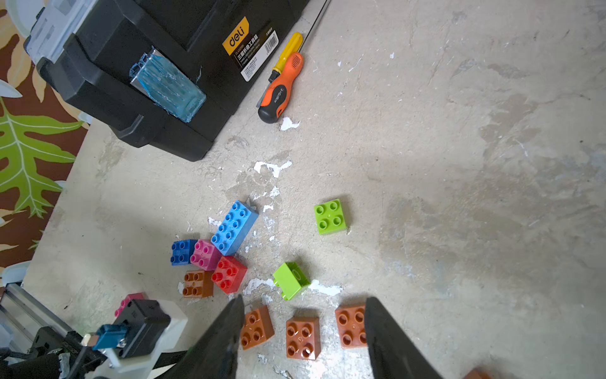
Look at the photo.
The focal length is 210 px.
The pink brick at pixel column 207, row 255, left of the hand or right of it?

Left.

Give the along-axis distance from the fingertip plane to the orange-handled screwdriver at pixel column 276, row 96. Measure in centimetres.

25.9 centimetres.

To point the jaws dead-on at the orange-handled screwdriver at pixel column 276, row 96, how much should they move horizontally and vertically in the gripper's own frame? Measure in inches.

1.5 inches left; 2.4 inches up.

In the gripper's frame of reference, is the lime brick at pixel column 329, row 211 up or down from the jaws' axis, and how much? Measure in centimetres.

4.2 centimetres down.

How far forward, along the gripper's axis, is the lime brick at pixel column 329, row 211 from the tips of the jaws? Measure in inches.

5.7 inches.

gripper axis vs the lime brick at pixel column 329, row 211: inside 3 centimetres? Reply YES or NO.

NO.

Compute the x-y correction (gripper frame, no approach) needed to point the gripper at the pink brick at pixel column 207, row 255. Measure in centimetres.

12.9 centimetres left; 11.5 centimetres down.

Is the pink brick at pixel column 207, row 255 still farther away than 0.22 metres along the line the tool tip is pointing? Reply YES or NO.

NO.

